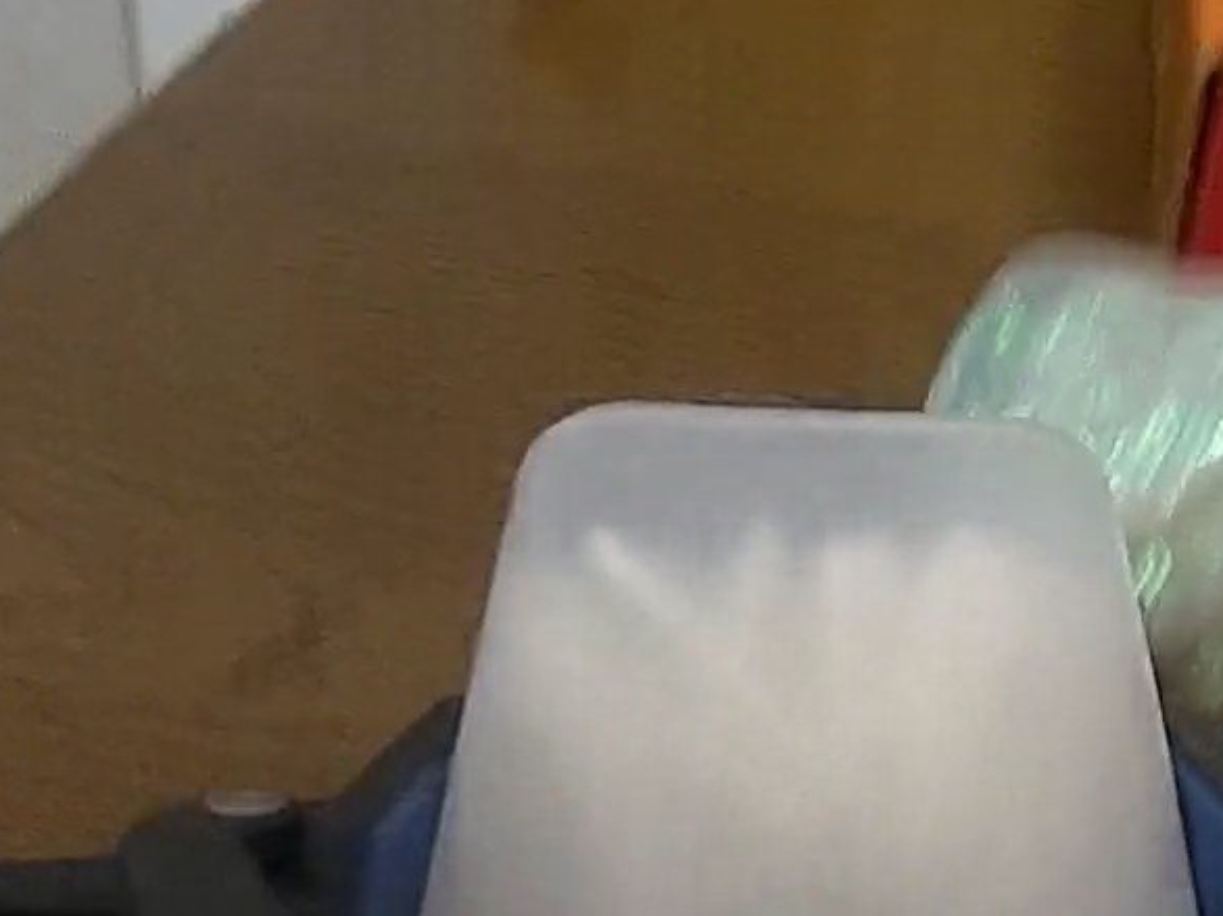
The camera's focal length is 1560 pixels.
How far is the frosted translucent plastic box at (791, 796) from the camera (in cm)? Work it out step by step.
Actual size ≈ 5.7 cm
Opposite edges: (449, 796), (1173, 796)
Size in pixels = 1173 − 449 = 724 px
Distance = focal length × actual size / size in pixels = 1560 × 5.7 / 724 = 12.3 cm
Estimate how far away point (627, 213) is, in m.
0.313
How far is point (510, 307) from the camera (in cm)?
28.4
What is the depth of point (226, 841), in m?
0.092
